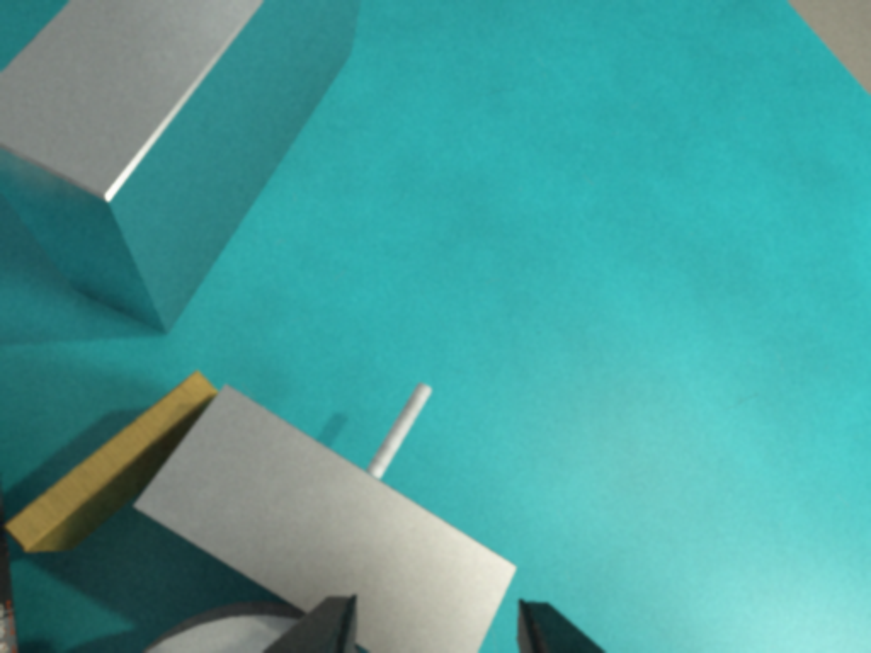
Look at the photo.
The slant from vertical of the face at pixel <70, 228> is 0 degrees.
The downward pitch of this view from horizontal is 66 degrees.
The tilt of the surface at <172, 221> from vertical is 0 degrees.
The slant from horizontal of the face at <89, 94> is 0 degrees.
